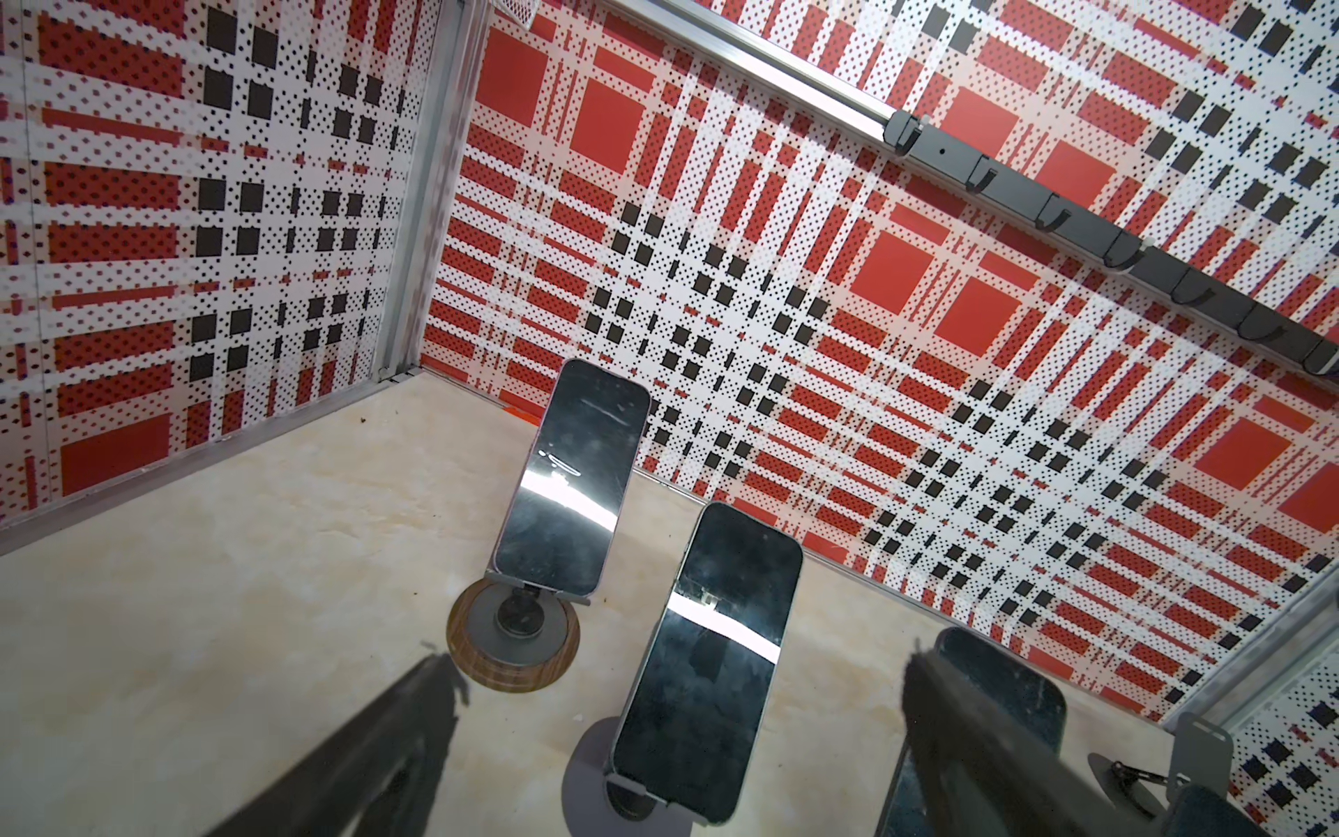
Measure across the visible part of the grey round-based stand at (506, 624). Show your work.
Real size ≈ 7.1 cm
Edge pixels: (468, 618), (567, 634)
Size in the image = √((567 − 468)² + (634 − 618)²) = 100 px
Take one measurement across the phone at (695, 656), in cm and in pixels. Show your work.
Real size ≈ 7.0 cm
Edge pixels: (651, 642), (770, 682)
Size in the image = √((770 − 651)² + (682 − 642)²) = 126 px
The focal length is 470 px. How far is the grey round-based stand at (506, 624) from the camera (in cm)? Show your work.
Distance = focal length × real size / size in the image = 470 × 7.1 / 100 = 33.4 cm
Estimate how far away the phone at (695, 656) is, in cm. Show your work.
Distance = focal length × real size / size in the image = 470 × 7.0 / 126 = 26.1 cm
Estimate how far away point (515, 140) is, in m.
0.542
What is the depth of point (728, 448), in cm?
66.2
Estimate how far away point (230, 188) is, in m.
0.357
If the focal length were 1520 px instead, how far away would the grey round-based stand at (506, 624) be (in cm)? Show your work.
Distance = focal length × real size / size in the image = 1520 × 7.1 / 100 = 107.9 cm
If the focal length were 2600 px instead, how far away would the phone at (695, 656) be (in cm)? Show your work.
Distance = focal length × real size / size in the image = 2600 × 7.0 / 126 = 144.4 cm
